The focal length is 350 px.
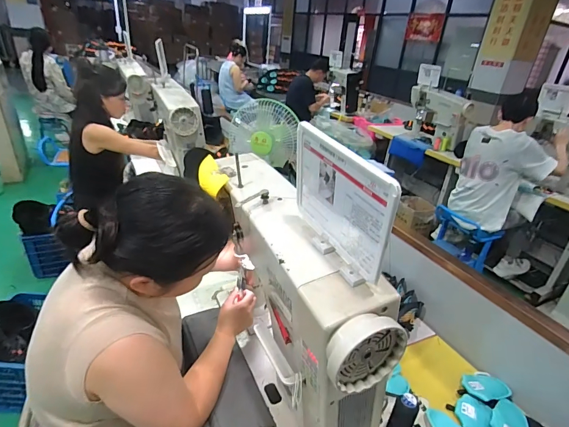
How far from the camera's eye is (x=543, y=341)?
0.783 meters

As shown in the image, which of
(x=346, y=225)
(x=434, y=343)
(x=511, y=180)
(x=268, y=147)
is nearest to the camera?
(x=346, y=225)

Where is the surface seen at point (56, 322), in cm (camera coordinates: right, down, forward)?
(-39.6, 19.3, 62.0)

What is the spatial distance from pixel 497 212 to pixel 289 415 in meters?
2.137

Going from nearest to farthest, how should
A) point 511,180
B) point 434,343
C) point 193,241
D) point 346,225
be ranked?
point 346,225, point 193,241, point 434,343, point 511,180

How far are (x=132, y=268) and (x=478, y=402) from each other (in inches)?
31.86

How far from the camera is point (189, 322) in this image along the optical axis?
38.55 inches

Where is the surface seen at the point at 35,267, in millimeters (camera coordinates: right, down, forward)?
(-1589, 356, 2317)

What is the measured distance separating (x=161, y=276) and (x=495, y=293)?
32.26 inches

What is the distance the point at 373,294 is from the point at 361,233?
0.296 feet

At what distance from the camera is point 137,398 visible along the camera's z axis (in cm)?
60.9

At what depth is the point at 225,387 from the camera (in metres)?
0.787

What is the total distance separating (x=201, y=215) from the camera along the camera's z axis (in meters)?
0.574

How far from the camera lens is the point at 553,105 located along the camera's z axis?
2.227 meters

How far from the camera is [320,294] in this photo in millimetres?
479

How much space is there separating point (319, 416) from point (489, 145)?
2.194m

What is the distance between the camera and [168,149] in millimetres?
1723

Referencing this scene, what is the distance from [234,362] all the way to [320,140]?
624 millimetres

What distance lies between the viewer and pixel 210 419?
72.0 centimetres

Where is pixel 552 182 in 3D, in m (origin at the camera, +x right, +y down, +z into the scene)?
(1.840, -0.207, 2.321)

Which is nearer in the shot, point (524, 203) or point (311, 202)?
point (311, 202)

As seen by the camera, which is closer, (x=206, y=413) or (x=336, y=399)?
(x=336, y=399)

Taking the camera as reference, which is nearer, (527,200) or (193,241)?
(193,241)
